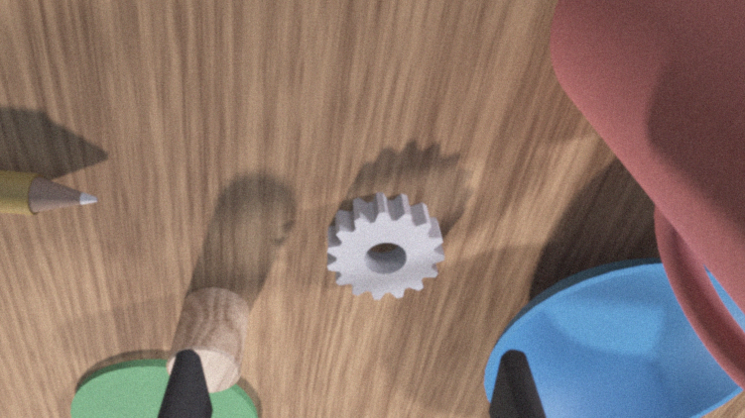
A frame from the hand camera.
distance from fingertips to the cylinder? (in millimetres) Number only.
95

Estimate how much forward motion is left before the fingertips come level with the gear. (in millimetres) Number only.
73

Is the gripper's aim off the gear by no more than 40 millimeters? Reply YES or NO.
YES.

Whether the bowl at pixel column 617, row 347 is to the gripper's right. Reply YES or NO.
YES.

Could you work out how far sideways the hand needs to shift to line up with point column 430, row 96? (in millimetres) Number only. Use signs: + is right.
26

